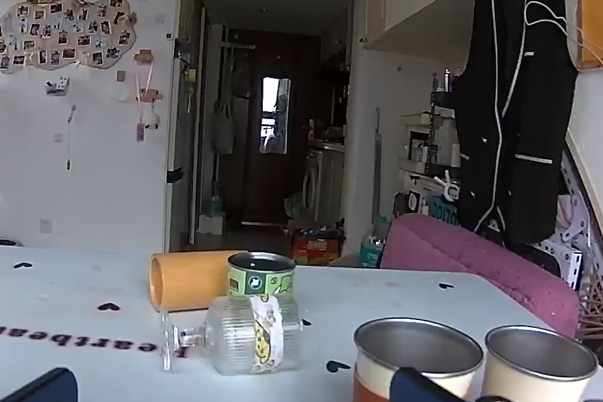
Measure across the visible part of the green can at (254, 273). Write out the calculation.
True span ≈ 7.1 cm
Opposite edges: (227, 273), (294, 273)
Span in pixels = 294 - 227 = 67 px
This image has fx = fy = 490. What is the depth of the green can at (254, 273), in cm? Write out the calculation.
Depth = focal length · true span / span in pixels = 490 · 7.1 / 67 = 51.9 cm
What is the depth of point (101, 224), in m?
2.843
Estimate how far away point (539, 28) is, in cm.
78.8
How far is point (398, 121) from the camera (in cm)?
252.9
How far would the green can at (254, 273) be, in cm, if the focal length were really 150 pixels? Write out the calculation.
Depth = focal length · true span / span in pixels = 150 · 7.1 / 67 = 15.9 cm
